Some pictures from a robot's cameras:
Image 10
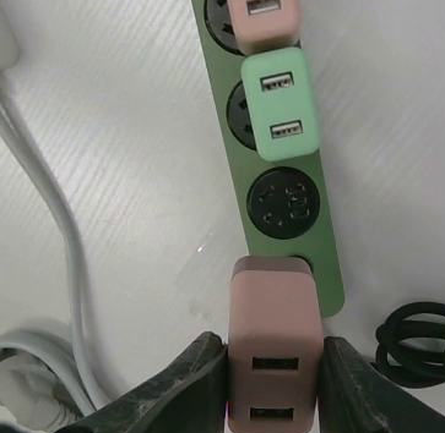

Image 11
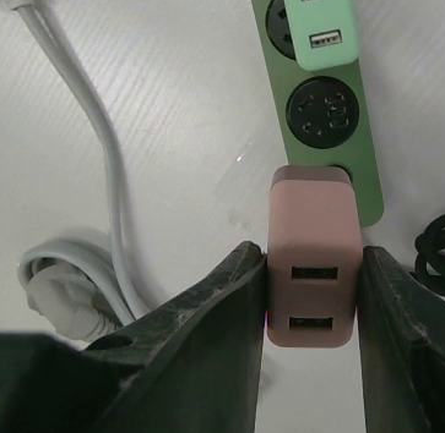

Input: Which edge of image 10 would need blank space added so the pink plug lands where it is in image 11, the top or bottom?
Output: Bottom.
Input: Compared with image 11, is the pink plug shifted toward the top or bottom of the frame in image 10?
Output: Bottom.
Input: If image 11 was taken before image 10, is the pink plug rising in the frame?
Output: No.
